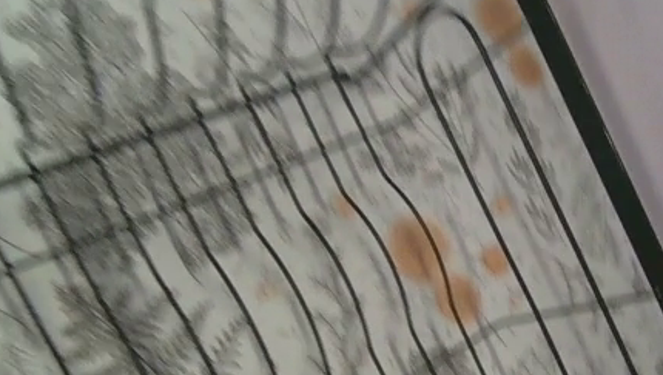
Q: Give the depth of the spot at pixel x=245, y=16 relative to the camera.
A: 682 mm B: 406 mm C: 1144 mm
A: B
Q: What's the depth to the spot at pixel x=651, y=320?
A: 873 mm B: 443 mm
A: B
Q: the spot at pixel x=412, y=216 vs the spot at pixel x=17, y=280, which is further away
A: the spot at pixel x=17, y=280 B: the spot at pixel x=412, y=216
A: B
